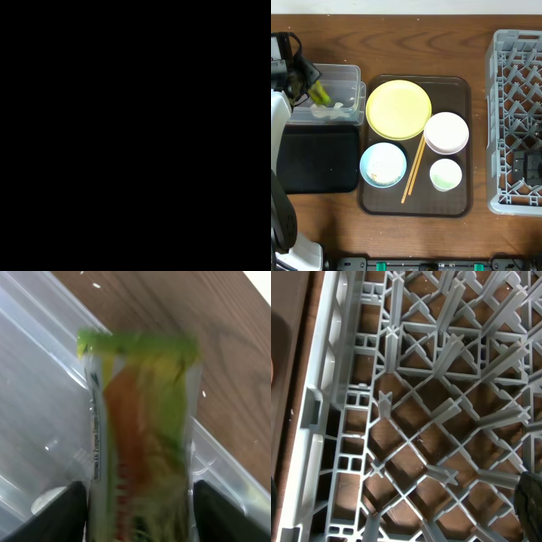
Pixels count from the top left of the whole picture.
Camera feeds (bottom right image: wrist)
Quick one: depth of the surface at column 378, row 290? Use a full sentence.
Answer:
The z-distance from the camera to the surface at column 378, row 290 is 0.290 m.
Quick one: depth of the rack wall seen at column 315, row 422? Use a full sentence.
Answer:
The z-distance from the camera to the rack wall seen at column 315, row 422 is 0.184 m.
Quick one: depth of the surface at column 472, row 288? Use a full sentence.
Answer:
The z-distance from the camera to the surface at column 472, row 288 is 0.301 m.
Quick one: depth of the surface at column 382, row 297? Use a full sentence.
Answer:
The z-distance from the camera to the surface at column 382, row 297 is 0.282 m.
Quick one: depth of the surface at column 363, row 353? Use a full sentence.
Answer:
The z-distance from the camera to the surface at column 363, row 353 is 0.278 m.
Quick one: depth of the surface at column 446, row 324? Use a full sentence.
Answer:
The z-distance from the camera to the surface at column 446, row 324 is 0.267 m.
